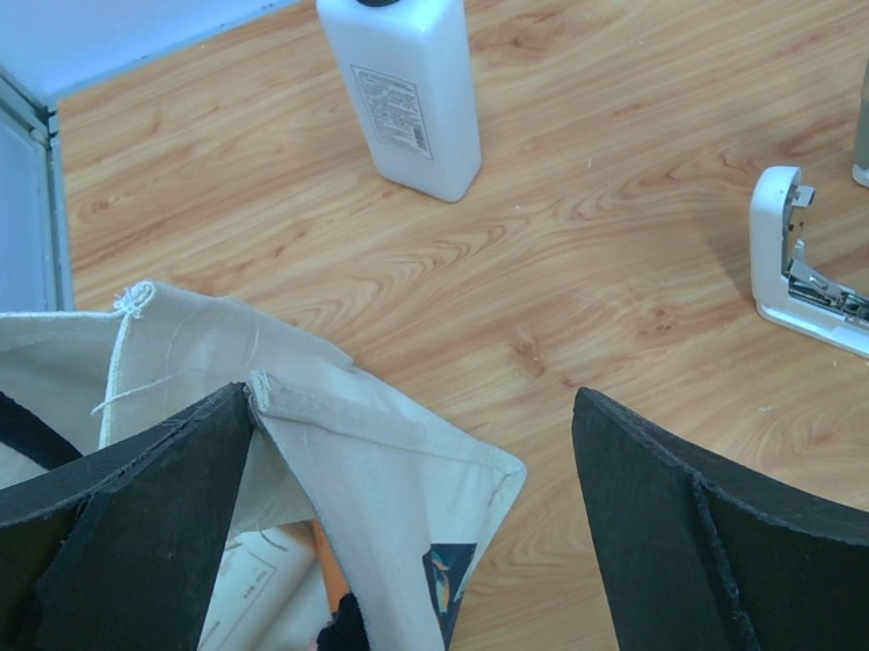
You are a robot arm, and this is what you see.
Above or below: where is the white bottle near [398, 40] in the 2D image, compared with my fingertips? above
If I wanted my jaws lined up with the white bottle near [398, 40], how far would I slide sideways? 0.3 inches to the left
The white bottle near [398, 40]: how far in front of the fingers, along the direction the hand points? roughly 9.4 inches
